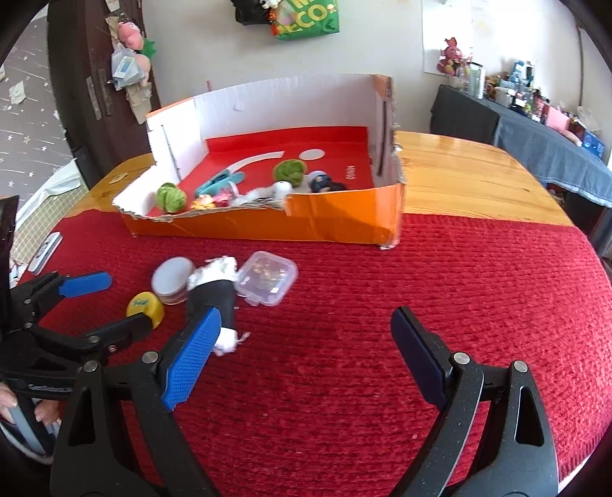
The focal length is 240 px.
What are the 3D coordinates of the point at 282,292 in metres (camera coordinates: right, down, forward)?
(-0.014, 0.030, 0.143)

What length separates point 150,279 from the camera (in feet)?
0.562

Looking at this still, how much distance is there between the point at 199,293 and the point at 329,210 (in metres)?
0.095

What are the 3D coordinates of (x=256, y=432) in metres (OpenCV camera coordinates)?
(-0.025, 0.096, 0.089)

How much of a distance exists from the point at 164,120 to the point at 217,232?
0.202m

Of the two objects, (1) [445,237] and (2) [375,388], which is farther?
(1) [445,237]

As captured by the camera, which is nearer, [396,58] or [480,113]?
[480,113]

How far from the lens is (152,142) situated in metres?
0.232

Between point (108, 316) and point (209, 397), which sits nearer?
point (209, 397)

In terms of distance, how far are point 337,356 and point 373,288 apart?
51mm

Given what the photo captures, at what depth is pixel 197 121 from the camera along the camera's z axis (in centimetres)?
31.6

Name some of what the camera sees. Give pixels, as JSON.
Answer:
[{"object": "clear case", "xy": [268, 277]}]

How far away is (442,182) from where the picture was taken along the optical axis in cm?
24.4

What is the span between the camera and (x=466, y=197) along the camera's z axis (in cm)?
21.9

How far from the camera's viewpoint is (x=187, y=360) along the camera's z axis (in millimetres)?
72

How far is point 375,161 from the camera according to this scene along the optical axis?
0.865 feet

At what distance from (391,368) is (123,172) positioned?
2.013 ft

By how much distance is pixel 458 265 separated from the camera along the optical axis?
0.491ft
